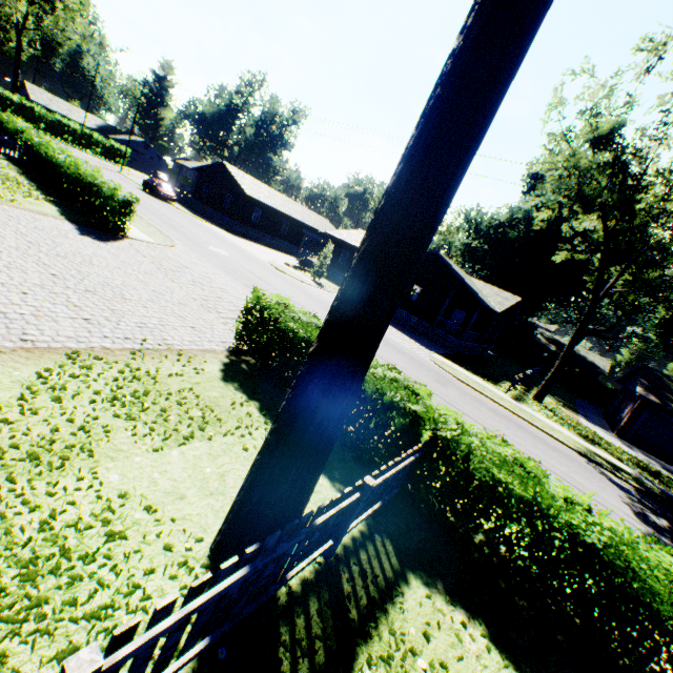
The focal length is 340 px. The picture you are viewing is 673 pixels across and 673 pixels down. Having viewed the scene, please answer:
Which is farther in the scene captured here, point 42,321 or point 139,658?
point 42,321

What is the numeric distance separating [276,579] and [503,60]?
4999 mm

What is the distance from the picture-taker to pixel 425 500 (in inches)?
233

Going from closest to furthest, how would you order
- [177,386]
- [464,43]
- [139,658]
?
[139,658] → [464,43] → [177,386]

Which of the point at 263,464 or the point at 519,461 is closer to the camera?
the point at 263,464

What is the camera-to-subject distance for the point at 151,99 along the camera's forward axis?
76625mm

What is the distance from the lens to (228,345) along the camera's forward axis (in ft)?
30.5

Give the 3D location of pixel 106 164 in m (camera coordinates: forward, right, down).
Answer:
(46.69, -31.88, -23.85)

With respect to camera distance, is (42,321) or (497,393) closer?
(42,321)

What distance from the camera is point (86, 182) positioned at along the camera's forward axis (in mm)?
15156

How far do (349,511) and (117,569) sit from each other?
2491 millimetres

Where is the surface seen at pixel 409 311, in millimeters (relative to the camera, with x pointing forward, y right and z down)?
(32531, 7065, -2389)

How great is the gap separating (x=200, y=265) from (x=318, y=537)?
1502 centimetres

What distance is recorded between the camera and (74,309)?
24.3 ft

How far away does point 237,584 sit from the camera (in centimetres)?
266

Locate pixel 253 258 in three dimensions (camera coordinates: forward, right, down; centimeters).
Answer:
(2664, -654, -620)

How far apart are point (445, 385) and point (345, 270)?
1007 inches

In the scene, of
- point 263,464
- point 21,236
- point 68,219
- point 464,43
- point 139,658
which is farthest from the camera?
point 68,219

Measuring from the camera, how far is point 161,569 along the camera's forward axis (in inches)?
137

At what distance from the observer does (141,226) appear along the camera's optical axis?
18.2m

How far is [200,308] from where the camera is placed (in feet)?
36.0

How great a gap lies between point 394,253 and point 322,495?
4301mm

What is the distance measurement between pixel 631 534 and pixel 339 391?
537cm
